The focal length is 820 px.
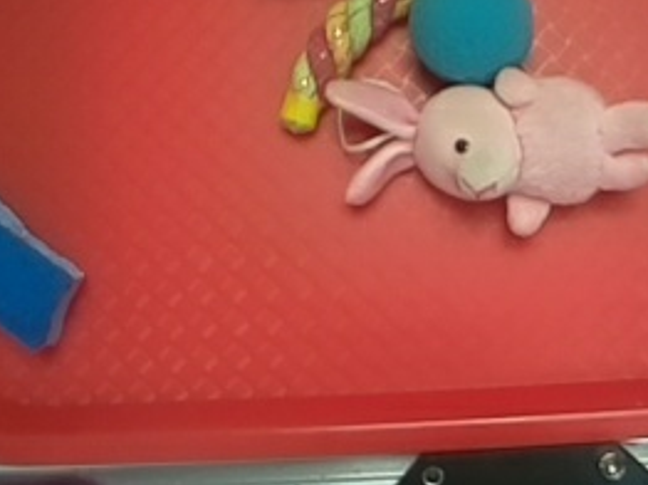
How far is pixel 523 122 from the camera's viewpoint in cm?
27.2

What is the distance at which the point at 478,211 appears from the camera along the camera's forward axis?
0.285m

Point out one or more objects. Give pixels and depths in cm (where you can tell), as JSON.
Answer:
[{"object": "twisted multicoloured rope", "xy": [337, 43]}, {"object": "pink plush rabbit", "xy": [518, 147], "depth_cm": 27.0}, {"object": "round teal crocheted ball", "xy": [473, 21], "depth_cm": 27.3}]

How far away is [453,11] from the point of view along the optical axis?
0.274 m

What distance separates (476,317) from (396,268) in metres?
0.033

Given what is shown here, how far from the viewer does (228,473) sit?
11.41 inches

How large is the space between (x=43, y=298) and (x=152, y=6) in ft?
0.359

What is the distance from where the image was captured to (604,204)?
0.279m

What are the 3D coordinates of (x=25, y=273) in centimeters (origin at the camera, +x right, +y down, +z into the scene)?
(-10.1, 1.1, 29.4)

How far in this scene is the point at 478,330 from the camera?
0.282 metres

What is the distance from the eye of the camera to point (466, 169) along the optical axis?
271 mm

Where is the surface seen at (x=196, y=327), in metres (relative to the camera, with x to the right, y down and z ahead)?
(-0.045, 0.030, 0.296)

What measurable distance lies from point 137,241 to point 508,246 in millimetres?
131

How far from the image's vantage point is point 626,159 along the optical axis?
268mm

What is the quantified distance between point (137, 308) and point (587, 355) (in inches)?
6.26
